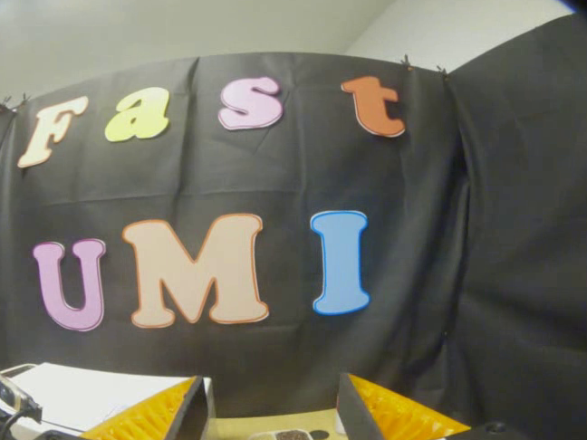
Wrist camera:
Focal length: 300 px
- Not the pixel distance, the real one: how far is the surface at (342, 146) from the surface at (91, 306)?
A) 1425 millimeters
B) 865 millimeters
C) 2346 millimeters
- B
- Can you tell how far the surface at (342, 146) is from the camera?
A) 2351 millimeters
B) 470 millimeters
C) 803 millimeters
D) 1374 millimeters
- C
- distance from camera to the surface at (422, 388)?
A) 453 millimeters
B) 765 millimeters
- B
- How far away does the surface at (91, 306) sit from the point where this was shot?
A) 2260 millimeters
B) 1182 millimeters
C) 618 millimeters
- C
